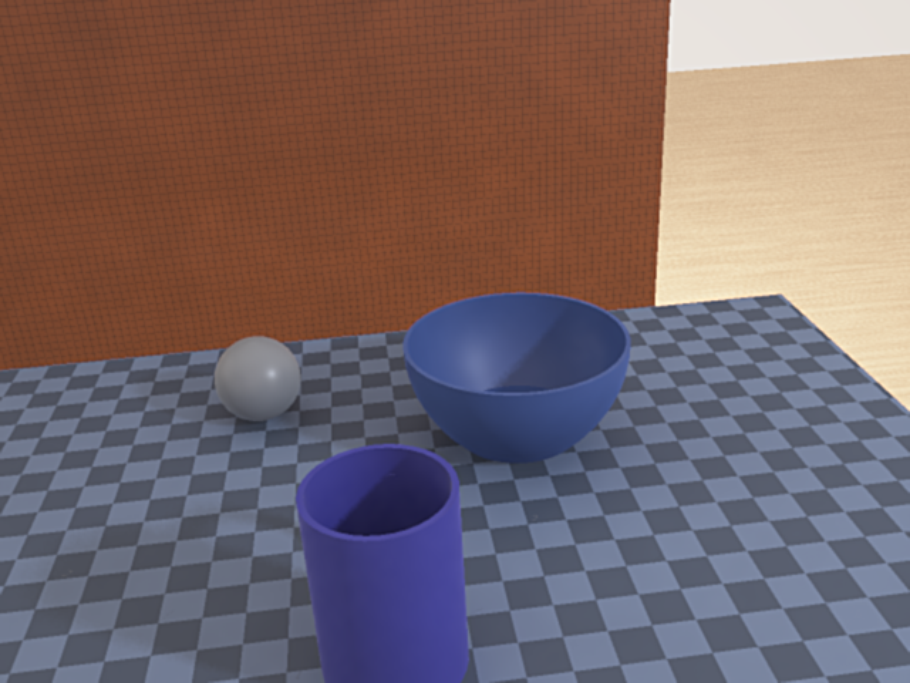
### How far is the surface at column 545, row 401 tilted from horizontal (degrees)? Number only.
87

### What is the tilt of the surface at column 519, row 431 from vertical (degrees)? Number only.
19

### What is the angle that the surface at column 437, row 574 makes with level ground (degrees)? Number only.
90

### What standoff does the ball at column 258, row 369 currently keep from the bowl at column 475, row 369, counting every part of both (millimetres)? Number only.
80

